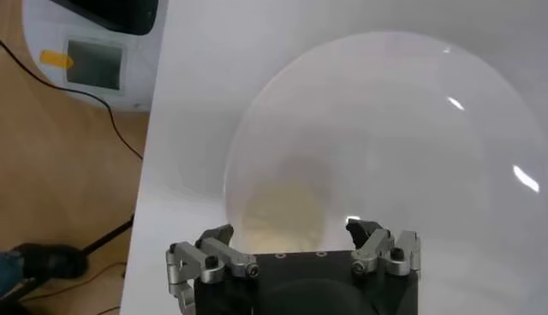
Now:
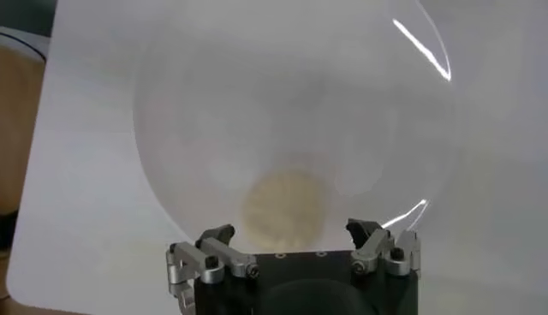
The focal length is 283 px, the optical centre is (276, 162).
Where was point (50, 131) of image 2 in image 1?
[146, 218]
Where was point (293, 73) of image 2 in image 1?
[368, 154]
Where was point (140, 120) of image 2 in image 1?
[228, 209]
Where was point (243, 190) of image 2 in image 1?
hidden
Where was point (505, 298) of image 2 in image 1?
out of view
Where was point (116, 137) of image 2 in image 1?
[204, 221]
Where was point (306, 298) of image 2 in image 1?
on the gripper
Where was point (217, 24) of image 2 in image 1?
[295, 114]
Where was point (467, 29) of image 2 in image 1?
out of view
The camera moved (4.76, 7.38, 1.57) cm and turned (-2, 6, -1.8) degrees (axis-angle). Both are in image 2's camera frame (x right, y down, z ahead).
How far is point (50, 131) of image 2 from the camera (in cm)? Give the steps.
Same point in image 1: (146, 218)
Lens distortion: small
With the camera's turn undone = (146, 218) rotated by (2, -6, 1.8) degrees = (107, 206)
Parallax in y = 206 - 131 = 75 px
Pixels from centre = 206 - 162 = 44 px
Depth = (focal length * move down - pixels from centre * move ahead) / parallax = (283 * 7.38 - 44 * 1.57) / 75 = (2088.54 - 69.08) / 75 = 2019.46 / 75 = 26.9 cm
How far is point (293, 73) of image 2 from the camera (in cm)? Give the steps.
Same point in image 1: (368, 154)
Lens distortion: small
With the camera's turn undone = (368, 154) rotated by (2, -6, 1.8) degrees = (337, 147)
Parallax in y = 147 - 73 = 74 px
Pixels from centre = 147 - 162 = -15 px
Depth = (focal length * move down - pixels from centre * move ahead) / parallax = (283 * 7.38 - (-15) * 1.57) / 74 = (2088.54 - (-23.55)) / 74 = 2112.09 / 74 = 28.5 cm
